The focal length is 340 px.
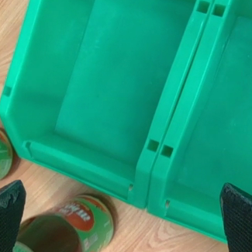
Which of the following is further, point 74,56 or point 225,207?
point 74,56

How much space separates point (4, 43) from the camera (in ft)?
1.087

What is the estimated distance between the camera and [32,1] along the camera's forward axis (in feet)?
0.775

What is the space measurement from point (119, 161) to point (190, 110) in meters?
0.106

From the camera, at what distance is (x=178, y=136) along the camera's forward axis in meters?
0.206

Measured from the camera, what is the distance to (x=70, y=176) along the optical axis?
275 millimetres

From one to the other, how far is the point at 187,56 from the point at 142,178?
3.25 inches

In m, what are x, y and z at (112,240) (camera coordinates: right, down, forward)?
(-0.012, 0.105, 0.300)

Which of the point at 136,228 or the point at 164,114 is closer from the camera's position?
the point at 164,114

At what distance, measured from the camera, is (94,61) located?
0.305 metres

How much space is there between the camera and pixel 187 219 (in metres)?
0.240

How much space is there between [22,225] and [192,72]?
0.143m

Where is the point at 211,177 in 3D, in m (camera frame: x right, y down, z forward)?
(0.071, 0.043, 0.276)

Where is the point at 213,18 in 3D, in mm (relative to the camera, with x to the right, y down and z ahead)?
(52, -63, 202)

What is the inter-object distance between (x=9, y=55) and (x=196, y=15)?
19.9 centimetres

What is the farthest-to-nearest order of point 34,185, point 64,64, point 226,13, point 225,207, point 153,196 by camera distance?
point 34,185
point 64,64
point 153,196
point 226,13
point 225,207

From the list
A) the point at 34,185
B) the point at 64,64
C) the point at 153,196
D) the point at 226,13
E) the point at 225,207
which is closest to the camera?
the point at 225,207

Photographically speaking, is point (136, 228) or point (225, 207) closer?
point (225, 207)

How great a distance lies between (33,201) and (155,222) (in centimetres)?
12.1

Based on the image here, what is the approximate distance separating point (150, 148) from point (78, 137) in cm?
11.1

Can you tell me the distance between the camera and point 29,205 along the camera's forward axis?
0.323 meters

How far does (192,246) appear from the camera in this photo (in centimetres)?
28.1

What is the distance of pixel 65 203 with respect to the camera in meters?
0.259
